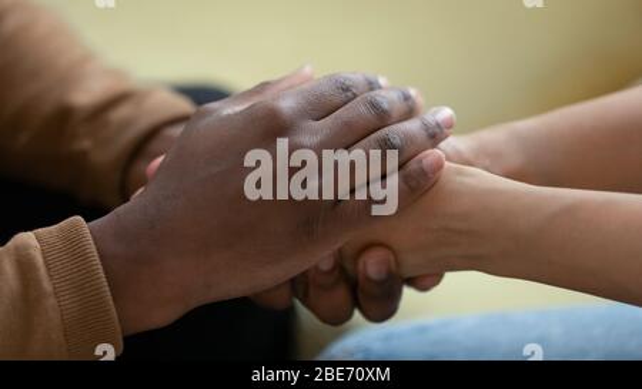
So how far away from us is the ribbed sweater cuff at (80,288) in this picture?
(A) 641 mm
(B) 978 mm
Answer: A
